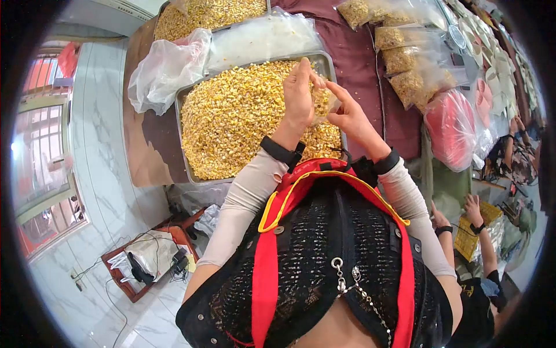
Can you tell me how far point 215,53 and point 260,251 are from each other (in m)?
0.664

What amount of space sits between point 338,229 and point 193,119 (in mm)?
540

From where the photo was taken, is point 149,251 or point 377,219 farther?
point 149,251

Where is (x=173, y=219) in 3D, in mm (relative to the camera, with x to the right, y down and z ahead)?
(-922, 409, 1256)

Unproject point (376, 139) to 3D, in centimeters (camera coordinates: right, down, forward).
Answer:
(16.6, -5.6, 27.6)

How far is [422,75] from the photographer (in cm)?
40.3

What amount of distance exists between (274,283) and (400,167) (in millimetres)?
283

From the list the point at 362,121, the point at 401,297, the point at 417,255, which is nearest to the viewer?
the point at 401,297

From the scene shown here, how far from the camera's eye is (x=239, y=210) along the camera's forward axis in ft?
0.971

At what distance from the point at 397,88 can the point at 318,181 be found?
49.5 centimetres

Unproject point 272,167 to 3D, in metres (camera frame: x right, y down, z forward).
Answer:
(-0.016, -0.006, 0.308)

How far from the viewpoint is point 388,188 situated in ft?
0.955

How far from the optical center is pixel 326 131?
0.545 meters

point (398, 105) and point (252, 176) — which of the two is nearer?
point (252, 176)

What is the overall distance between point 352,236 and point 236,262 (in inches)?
5.36

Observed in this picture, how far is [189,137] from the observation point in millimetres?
542

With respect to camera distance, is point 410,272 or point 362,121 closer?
point 410,272

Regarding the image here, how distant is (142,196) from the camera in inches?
45.99

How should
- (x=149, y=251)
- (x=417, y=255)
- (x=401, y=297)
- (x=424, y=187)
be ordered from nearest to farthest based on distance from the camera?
(x=401, y=297), (x=417, y=255), (x=424, y=187), (x=149, y=251)

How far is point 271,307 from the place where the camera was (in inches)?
4.86

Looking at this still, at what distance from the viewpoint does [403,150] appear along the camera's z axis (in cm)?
56.6

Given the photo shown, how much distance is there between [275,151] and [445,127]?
0.608m

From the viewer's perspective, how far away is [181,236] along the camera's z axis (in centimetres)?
108.0
